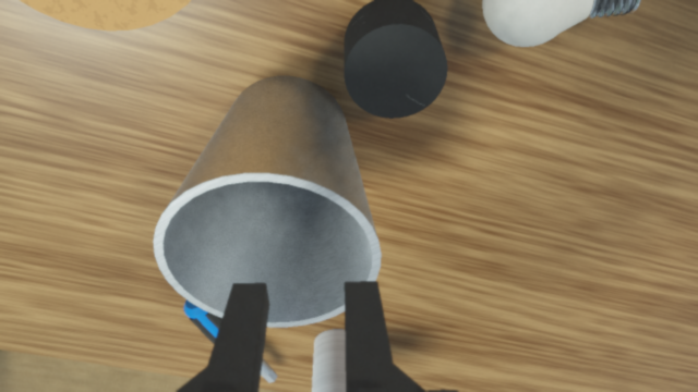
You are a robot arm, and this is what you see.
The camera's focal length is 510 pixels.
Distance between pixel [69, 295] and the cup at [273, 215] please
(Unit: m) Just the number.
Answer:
0.172
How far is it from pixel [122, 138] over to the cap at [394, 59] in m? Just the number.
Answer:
0.138
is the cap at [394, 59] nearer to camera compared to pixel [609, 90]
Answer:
yes
